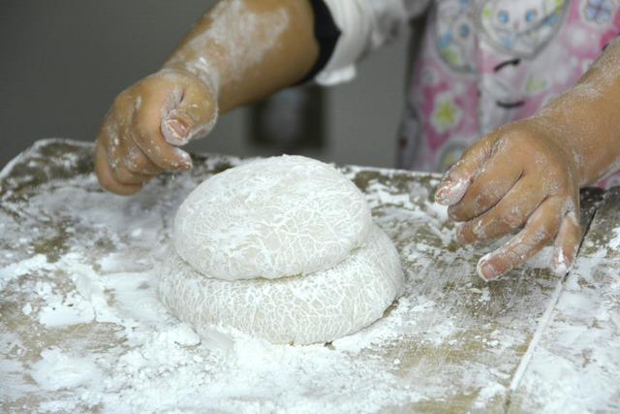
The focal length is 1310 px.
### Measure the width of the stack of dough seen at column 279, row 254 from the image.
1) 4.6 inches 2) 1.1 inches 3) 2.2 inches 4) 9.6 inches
1

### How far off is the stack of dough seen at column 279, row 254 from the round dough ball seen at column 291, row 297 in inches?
0.9 inches

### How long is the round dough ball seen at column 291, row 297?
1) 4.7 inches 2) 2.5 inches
1

